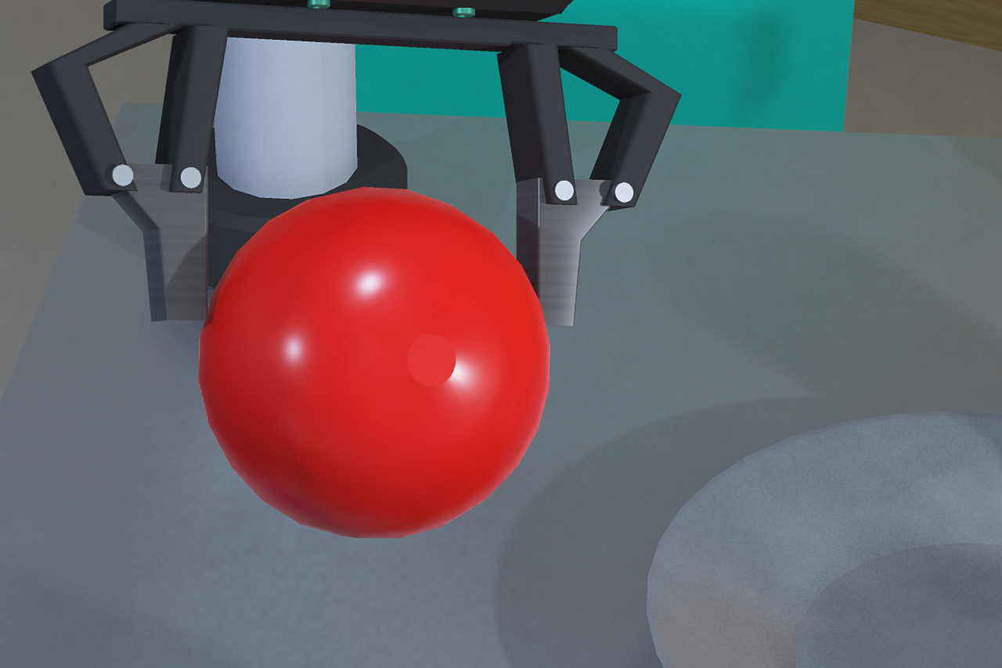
1. From the camera, how far is the spot at pixel (827, 436)?
a) 16.8 in
b) 8.1 in
c) 35.1 in
c)
2. Straight-line distance, the spot at pixel (416, 446) to the spot at pixel (296, 328)?
a) 2.0 in
b) 1.4 in
b)
3. What is the direct line distance between the spot at pixel (506, 237) and the spot at pixel (982, 536)?
a) 17.5 in
b) 9.8 in
b)
4. How far does the spot at pixel (243, 117) sit from the spot at pixel (827, 436)?
a) 9.7 in
b) 4.6 in
a)
5. From where this photo was taken, how far away is the spot at pixel (723, 508)?
a) 33.9 in
b) 22.3 in
c) 79.0 in
d) 51.8 in
a)
6. Give me the depth of the spot at pixel (506, 237).
a) 27.9 in
b) 41.2 in
b)
7. Compute the depth of the spot at pixel (982, 536) in camera coordinates.
a) 57.3 in
b) 34.5 in
c) 95.1 in
b)
